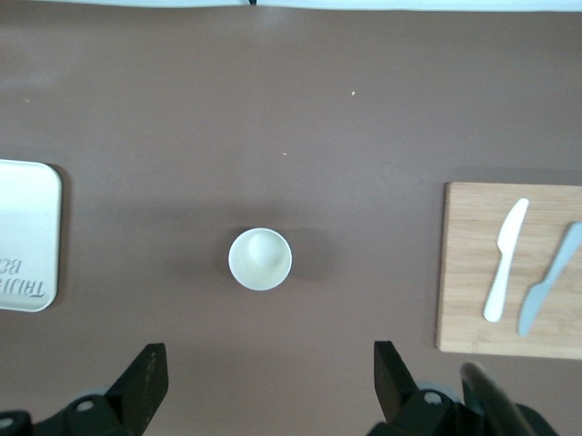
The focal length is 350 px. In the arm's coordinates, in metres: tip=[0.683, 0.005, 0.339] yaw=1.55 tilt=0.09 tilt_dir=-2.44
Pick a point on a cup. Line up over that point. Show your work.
Cup: at (259, 254)
Where the gripper would land: (298, 249)
Error right in the picture ≈ -0.049 m
Error up in the picture ≈ -0.001 m
Picture right, in the arm's axes = (cos(yaw), sin(yaw)) = (cos(1.55), sin(1.55)) = (0.021, 1.000)
Picture up, in the arm's axes = (-sin(yaw), cos(yaw)) = (-1.000, 0.021)
Move = error right × picture right + error up × picture up = -0.049 × (0.021, 1.000) + (-0.001) × (-1.000, 0.021) = (0.000, -0.049) m
Target = tip + move = (0.683, 0.005) + (0.000, -0.049) = (0.683, -0.044) m
Length of the move = √(0.000² + (-0.049)²) = 0.049 m
Lined up before the move (within 0.02 m)? 0.049 ≥ 0.02, so no
